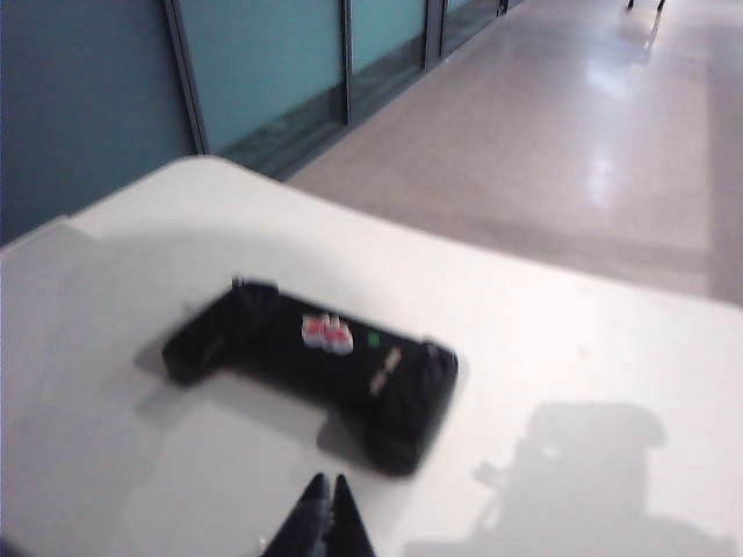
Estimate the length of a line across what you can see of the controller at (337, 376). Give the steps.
True span ≈ 21.0 cm
Edges: (197, 317), (440, 419)
Span in pixels = sqrt((440 - 197)^2 + (419 - 317)^2) = 264 px
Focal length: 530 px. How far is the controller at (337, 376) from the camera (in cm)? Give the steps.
Distance from the camera = focal length * true span / span in pixels = 530 * 21.0 / 264 = 42.2 cm
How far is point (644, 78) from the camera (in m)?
3.193
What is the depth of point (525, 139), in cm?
250.0
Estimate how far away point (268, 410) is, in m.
0.406
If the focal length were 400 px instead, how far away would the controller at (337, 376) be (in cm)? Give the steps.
Distance from the camera = focal length * true span / span in pixels = 400 * 21.0 / 264 = 31.8 cm
